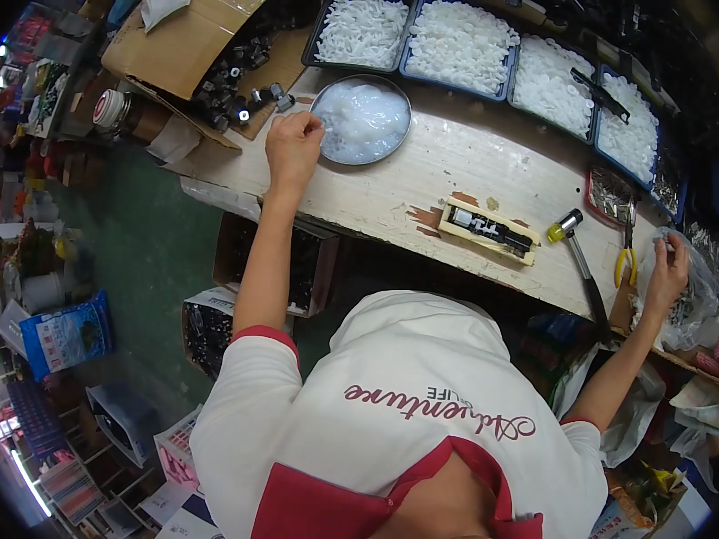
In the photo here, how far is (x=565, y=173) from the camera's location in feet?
1.025

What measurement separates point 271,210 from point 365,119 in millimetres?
173

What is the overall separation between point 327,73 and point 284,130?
19.2cm

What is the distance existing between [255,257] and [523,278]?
0.355m

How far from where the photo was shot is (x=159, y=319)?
1297 mm

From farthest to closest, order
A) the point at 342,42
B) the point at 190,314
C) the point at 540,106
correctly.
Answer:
the point at 190,314 → the point at 342,42 → the point at 540,106

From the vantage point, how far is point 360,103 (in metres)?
0.329

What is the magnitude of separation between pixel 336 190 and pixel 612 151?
42.7cm

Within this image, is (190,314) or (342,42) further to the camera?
(190,314)

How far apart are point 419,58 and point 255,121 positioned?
0.270 m

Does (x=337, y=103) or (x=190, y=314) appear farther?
(x=190, y=314)

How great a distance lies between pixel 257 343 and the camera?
0.251 m

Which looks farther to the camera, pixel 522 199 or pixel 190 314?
pixel 190 314

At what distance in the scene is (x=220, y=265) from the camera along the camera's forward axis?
2.646 feet

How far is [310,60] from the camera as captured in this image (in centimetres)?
31.7

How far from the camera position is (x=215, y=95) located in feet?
1.169

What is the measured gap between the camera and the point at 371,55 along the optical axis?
0.310 m

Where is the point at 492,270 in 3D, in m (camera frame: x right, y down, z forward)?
(0.182, 0.002, 0.349)

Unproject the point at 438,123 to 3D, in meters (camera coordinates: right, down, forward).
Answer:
(0.110, -0.205, 0.341)

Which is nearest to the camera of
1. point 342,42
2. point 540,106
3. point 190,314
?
point 540,106

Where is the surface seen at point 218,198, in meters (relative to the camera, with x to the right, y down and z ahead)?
(-0.237, -0.118, 0.412)

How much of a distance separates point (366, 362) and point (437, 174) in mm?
260

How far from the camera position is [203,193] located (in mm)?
419
